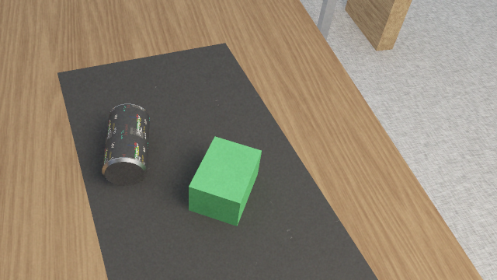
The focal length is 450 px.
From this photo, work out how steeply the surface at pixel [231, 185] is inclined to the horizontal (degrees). 0
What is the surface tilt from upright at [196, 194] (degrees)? 1
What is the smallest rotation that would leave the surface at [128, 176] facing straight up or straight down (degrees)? 90
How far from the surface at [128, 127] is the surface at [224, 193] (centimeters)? 18.7
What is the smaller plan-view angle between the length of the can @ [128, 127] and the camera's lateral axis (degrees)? 83
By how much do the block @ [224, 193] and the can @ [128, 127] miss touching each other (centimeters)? 7.6
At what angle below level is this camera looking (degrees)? 47
